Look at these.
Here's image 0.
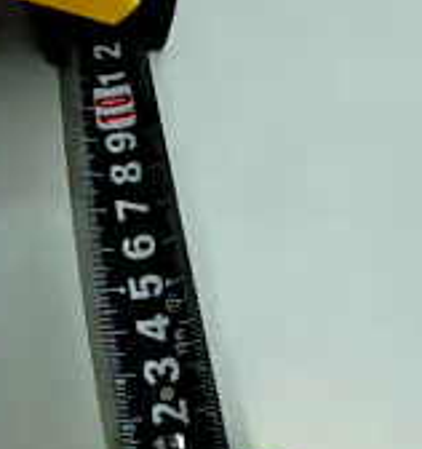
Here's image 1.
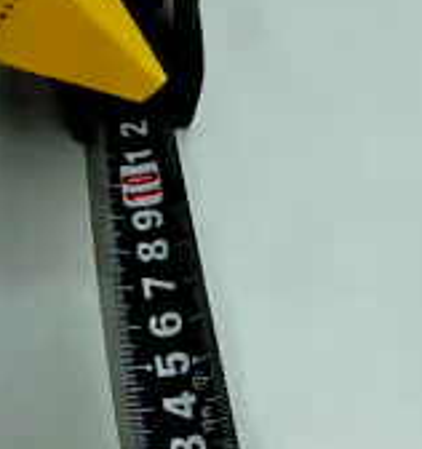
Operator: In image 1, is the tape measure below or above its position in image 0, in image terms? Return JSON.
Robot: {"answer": "below"}
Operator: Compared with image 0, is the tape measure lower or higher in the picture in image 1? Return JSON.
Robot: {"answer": "lower"}
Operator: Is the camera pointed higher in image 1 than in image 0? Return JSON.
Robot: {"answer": "yes"}
